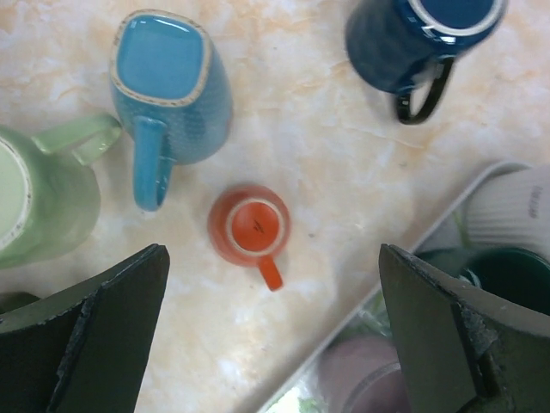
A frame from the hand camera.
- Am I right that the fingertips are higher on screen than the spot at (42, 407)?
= yes
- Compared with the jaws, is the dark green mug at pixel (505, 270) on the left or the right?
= right
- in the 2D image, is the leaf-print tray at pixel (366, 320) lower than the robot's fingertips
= yes
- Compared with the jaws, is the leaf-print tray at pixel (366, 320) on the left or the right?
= right
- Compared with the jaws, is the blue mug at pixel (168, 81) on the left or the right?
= left
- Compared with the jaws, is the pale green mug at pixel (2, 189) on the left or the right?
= left
